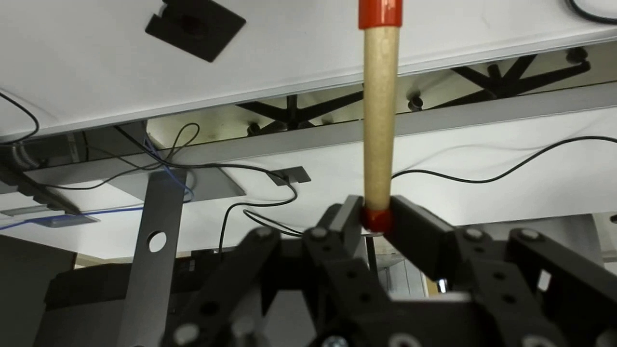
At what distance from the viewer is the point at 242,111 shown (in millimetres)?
1673

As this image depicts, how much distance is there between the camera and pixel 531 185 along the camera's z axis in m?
0.808

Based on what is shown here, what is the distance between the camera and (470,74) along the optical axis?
1419 millimetres

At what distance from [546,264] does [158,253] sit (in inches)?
24.51

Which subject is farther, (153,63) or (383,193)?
(153,63)

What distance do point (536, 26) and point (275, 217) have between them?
2.368 ft

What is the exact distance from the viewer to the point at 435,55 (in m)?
0.422

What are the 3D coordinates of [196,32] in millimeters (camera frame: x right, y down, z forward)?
(-118, -150, 375)

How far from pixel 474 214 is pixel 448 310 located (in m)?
1.011

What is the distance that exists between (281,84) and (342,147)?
0.190 metres

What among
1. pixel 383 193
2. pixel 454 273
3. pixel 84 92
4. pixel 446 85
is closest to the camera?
pixel 454 273

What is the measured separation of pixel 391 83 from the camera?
13.7 cm

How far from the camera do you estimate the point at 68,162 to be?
0.708 meters

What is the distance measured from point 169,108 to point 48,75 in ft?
0.464

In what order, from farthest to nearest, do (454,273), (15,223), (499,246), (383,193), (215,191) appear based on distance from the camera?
(15,223) > (215,191) > (383,193) > (499,246) > (454,273)

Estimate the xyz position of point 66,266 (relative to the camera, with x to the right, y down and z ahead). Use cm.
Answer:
(-81.4, 31.4, 119.5)

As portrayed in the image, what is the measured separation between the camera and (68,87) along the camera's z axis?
0.453 meters

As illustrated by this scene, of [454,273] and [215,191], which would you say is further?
[215,191]

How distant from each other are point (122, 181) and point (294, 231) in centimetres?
51.6

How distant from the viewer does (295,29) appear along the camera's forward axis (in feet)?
1.252

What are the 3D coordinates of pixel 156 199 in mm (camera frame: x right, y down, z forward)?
(-287, 49, 670)

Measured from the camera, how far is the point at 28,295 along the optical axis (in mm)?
1069
